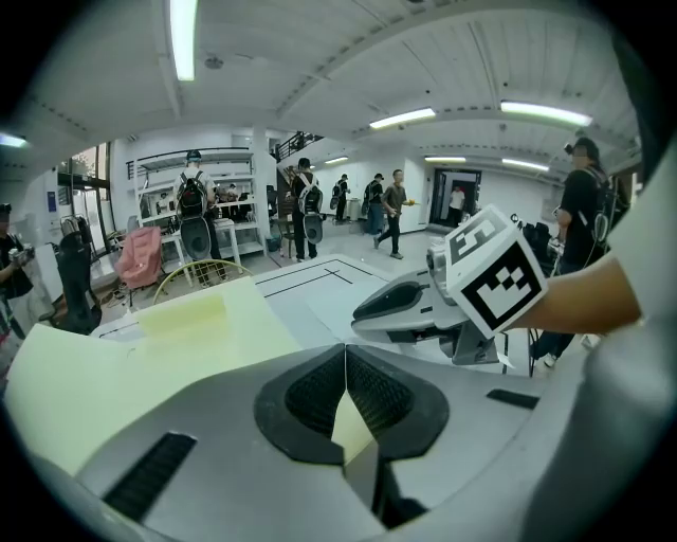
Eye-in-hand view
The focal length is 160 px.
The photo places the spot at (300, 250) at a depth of 2494 millimeters.
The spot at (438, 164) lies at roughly 4796 millimeters from the camera.
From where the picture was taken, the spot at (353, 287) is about 386 millimeters away.
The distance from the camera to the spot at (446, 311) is 116 millimeters.
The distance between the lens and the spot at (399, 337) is 151 millimeters.
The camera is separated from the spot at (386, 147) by 3966 millimeters.
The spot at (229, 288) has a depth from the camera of 252 millimeters.
